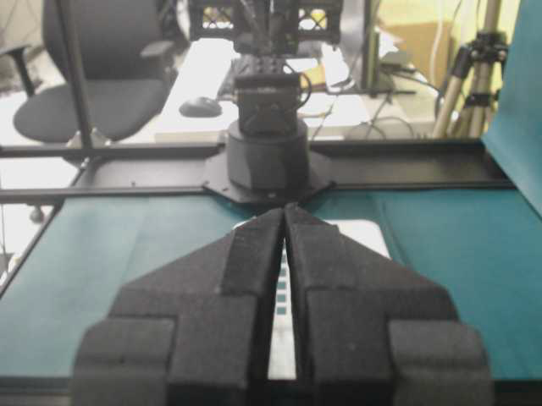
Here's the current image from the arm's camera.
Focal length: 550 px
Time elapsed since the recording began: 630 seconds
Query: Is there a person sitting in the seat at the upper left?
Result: No, the seat is empty.
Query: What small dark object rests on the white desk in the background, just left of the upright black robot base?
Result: A computer mouse
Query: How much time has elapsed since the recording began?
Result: 630 seconds have elapsed since the recording began.
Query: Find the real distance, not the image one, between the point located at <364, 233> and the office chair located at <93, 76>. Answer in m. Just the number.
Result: 1.61
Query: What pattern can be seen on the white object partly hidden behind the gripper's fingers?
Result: Rows of small teal squares
